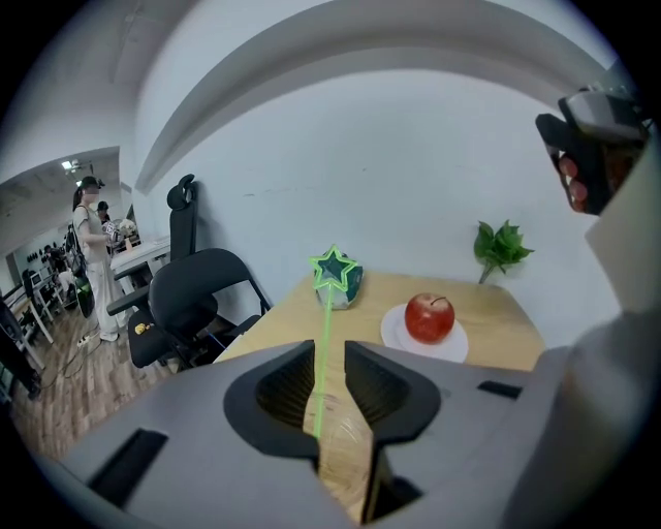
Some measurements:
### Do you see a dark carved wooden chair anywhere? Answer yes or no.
No.

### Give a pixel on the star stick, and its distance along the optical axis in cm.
325,332, 28.6 centimetres

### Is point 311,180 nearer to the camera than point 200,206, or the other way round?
Point 311,180.

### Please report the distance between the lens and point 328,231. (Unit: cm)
50.4 centimetres.

